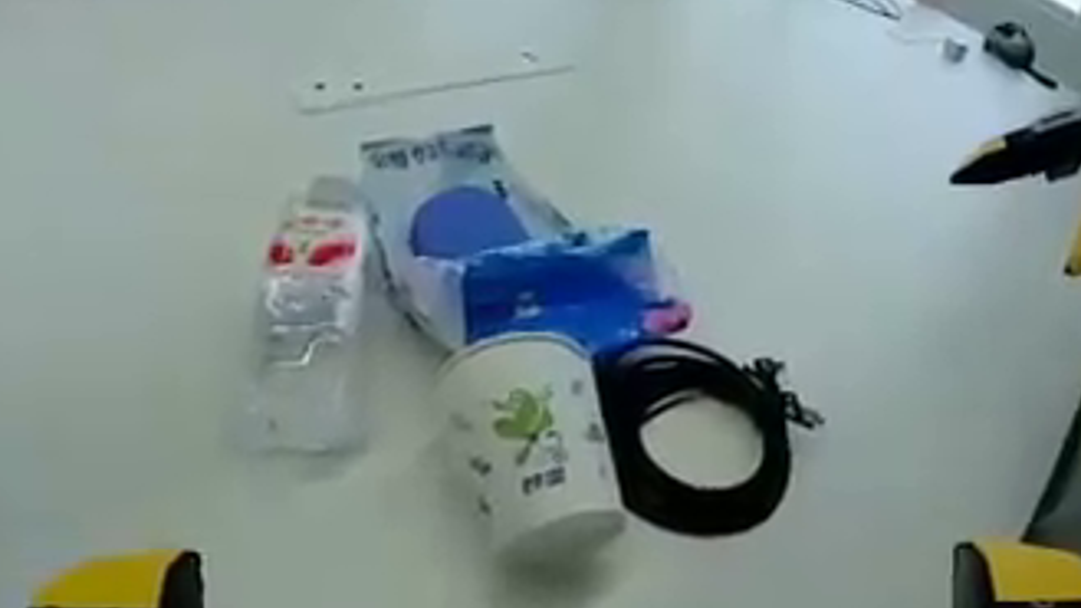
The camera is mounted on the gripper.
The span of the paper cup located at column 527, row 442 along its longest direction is 9.3cm.
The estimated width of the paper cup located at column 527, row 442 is 6.2cm.
